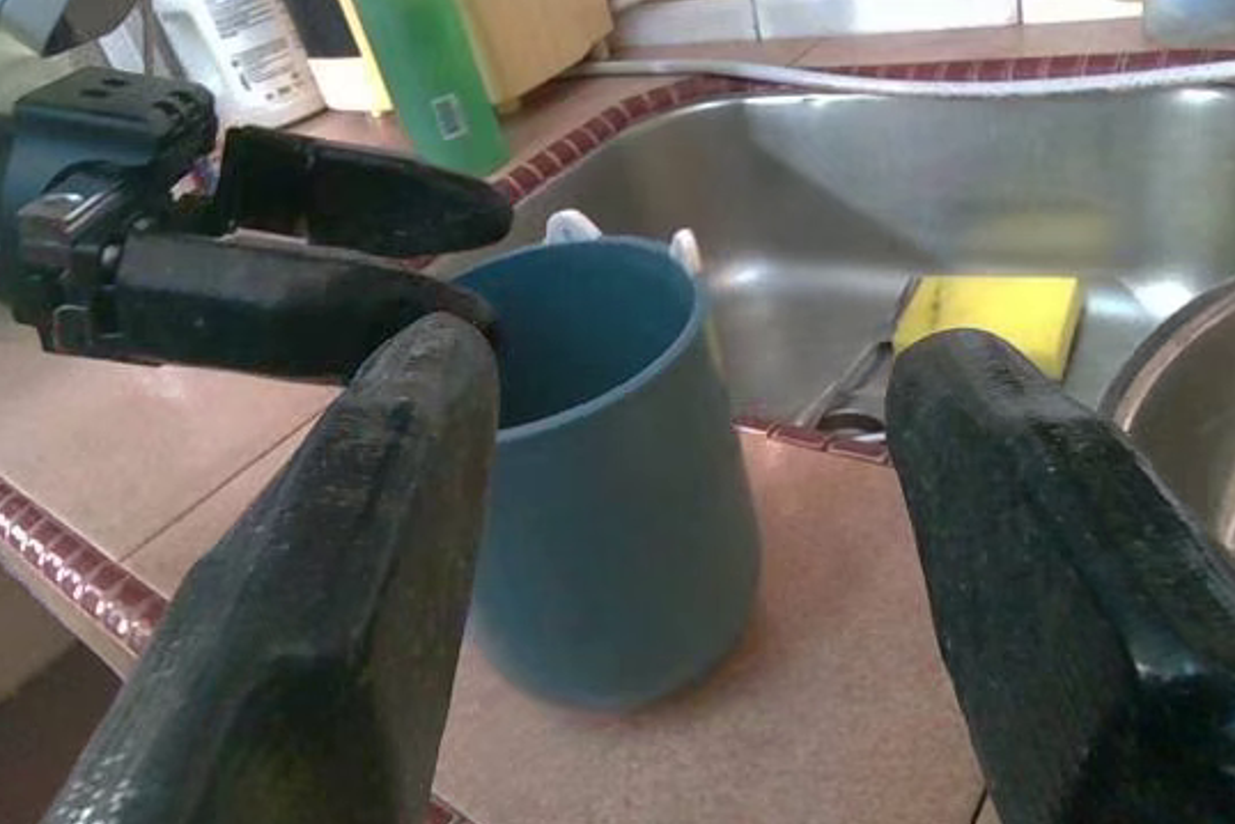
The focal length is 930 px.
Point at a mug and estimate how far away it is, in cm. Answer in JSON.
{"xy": [616, 565], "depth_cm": 18.7}
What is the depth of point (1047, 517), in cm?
6.6
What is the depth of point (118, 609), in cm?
31.0
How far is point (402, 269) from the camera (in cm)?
17.9
